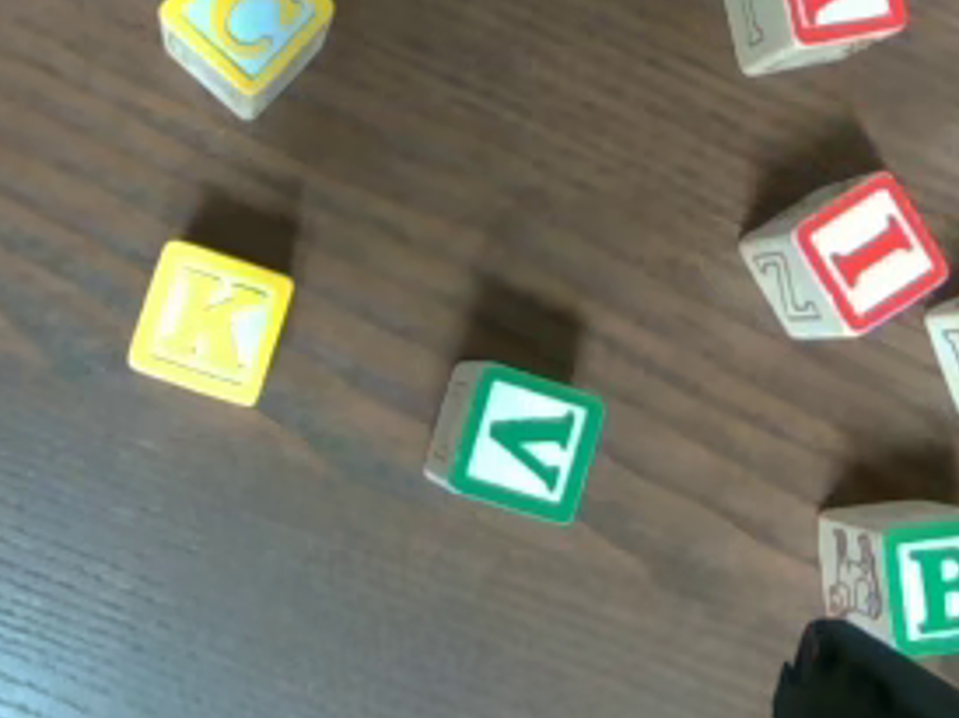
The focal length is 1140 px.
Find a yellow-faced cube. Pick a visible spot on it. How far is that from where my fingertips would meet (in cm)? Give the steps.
Where the fingertips would meet: pixel (305, 687), depth ≈ 9.5 cm
Yellow-faced cube: pixel (218, 302), depth ≈ 25.2 cm
Forward = object depth - fingertip depth = 25.2 - 9.5 = 15.7 cm
Right of the fingertips ≈ -2.1 cm
Down from the fingertips ≈ -3.0 cm
Total distance = √(forward² + right² + down²) = √(15.7² + (-2.1)² + (-3.0)²) = 16.1 cm
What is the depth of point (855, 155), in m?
0.299
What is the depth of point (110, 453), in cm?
27.8
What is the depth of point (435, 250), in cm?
28.8
